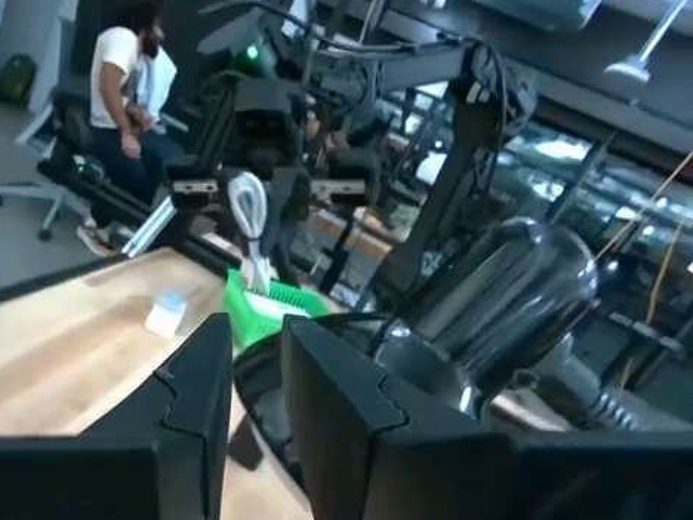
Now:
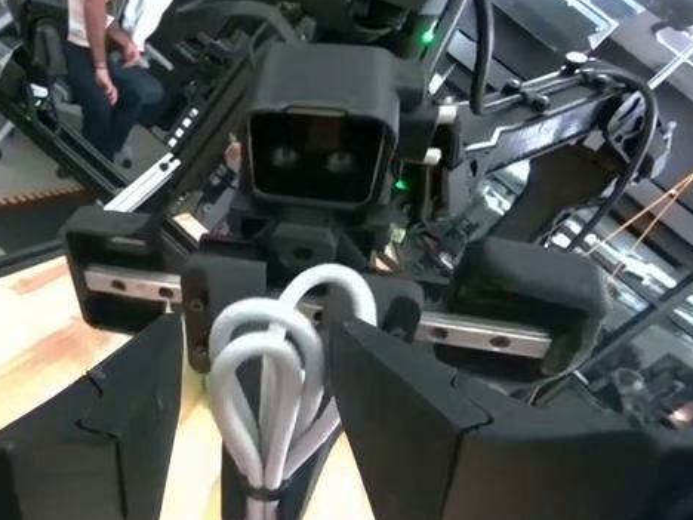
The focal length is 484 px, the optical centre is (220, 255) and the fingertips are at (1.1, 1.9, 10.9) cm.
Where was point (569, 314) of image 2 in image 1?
[365, 172]
